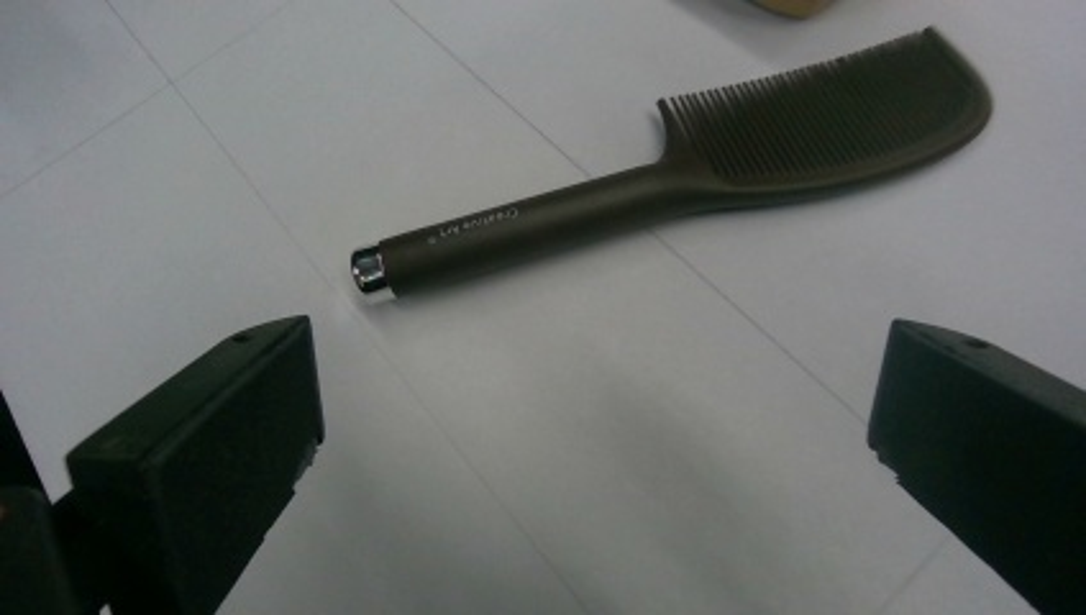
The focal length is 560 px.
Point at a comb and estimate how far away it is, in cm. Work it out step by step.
Position in the image: (785, 137)
Edges: (353, 253), (981, 84)
Span in pixels = sqrt((981 - 353)^2 + (253 - 84)^2) = 650 px
True span: about 21.5 cm
Distance = focal length * true span / span in pixels = 560 * 21.5 / 650 = 18.5 cm
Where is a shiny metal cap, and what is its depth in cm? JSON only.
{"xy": [367, 267], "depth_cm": 16.8}
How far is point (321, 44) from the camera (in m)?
0.230
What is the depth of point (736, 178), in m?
0.178
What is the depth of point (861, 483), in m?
0.152
